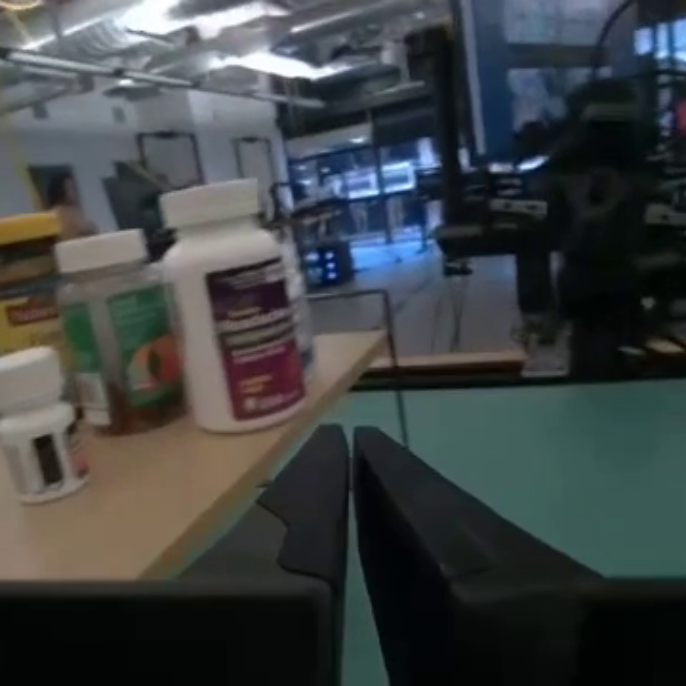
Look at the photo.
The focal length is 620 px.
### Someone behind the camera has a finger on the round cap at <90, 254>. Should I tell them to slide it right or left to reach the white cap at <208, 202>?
right

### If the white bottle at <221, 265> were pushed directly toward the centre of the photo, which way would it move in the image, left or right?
right

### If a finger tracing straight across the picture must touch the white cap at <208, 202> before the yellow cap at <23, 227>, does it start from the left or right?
right

